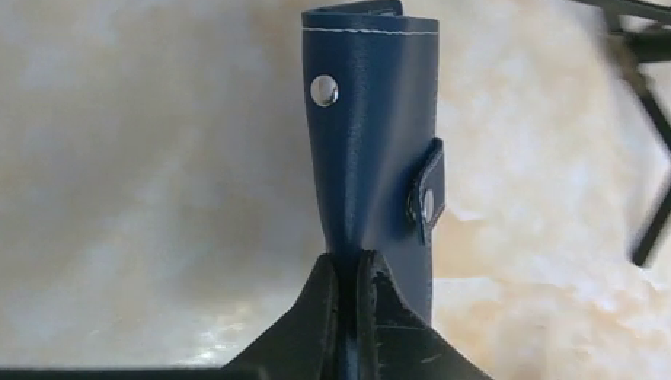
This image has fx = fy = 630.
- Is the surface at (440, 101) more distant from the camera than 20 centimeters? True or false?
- true
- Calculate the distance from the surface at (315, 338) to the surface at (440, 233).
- around 16.6 centimeters
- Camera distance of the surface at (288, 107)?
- around 21.5 centimeters
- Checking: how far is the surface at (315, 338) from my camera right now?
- around 9.4 centimeters
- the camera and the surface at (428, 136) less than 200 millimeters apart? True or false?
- true
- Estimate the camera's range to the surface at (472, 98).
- around 25.6 centimeters
